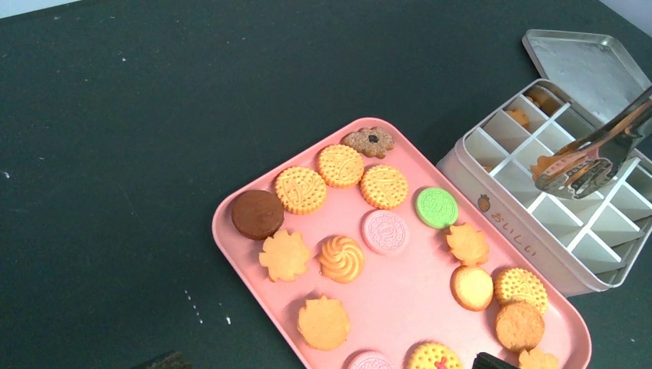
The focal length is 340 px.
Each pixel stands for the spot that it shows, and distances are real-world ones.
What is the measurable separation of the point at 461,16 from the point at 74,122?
20.72 inches

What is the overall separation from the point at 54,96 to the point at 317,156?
26.4cm

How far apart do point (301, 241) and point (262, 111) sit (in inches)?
6.11

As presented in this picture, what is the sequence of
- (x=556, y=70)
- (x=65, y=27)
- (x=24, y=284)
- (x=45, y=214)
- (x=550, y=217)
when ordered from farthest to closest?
(x=556, y=70)
(x=65, y=27)
(x=550, y=217)
(x=45, y=214)
(x=24, y=284)

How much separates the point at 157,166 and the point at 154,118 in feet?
0.19

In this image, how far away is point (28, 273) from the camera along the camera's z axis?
0.25 metres

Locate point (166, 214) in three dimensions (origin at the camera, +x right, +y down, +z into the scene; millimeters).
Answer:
(-141, 24, 290)

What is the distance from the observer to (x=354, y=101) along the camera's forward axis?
389mm

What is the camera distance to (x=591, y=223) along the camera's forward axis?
30.6cm

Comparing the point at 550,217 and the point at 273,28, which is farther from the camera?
the point at 273,28

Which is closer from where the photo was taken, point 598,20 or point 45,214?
point 45,214

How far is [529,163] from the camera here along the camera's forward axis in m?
0.35

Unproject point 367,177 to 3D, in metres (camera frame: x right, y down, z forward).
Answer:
(0.038, -0.010, 0.329)

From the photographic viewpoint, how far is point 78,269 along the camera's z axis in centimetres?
25.8

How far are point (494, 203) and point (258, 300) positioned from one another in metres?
0.23

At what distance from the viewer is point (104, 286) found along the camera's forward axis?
0.26 m

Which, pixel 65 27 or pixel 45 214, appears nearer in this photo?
pixel 45 214

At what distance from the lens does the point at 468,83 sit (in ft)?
1.45

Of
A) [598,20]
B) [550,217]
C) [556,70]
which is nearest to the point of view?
[550,217]

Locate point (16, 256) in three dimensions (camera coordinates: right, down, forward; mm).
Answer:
(-240, 53, 254)

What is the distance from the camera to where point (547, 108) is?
401mm

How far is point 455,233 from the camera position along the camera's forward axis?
0.32 m

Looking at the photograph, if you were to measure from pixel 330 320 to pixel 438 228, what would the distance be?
140 mm
